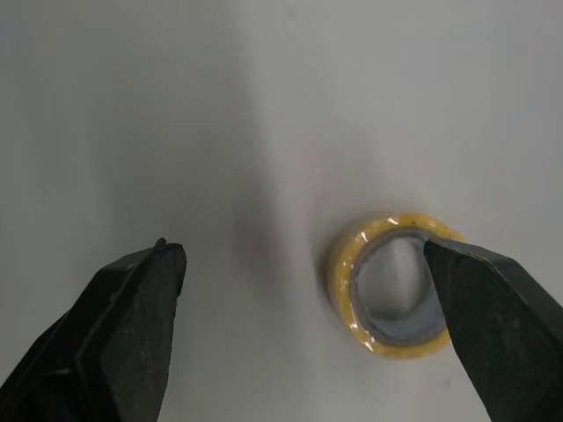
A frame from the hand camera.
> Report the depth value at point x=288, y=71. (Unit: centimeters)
approximately 11.8 centimeters
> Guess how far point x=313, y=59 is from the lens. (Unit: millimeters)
approximately 118 millimeters
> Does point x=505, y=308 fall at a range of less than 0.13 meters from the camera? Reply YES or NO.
YES
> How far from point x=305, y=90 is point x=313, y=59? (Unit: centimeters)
approximately 1.1 centimeters
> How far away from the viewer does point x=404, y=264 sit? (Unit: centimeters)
approximately 12.0 centimeters
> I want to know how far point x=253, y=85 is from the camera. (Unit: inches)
approximately 4.6 inches
